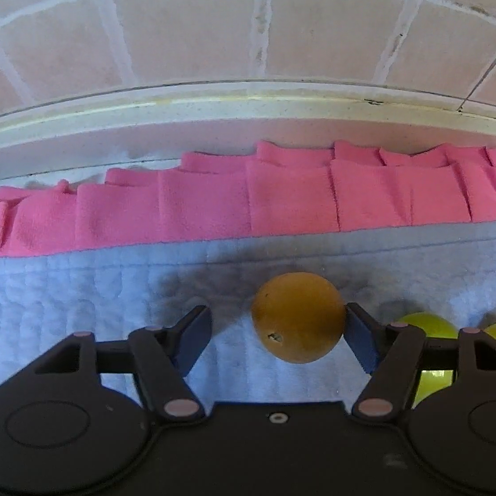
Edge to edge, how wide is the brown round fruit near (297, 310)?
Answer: 3.9 centimeters
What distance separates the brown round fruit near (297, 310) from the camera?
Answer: 13.1 centimeters
